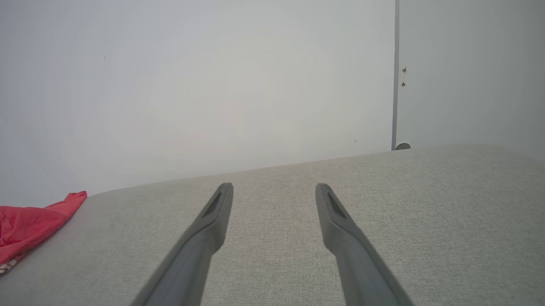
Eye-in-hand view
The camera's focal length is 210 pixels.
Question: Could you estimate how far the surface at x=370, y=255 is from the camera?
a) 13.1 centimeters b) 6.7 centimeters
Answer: b

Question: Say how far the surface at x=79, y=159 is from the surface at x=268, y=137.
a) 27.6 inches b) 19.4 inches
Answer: a

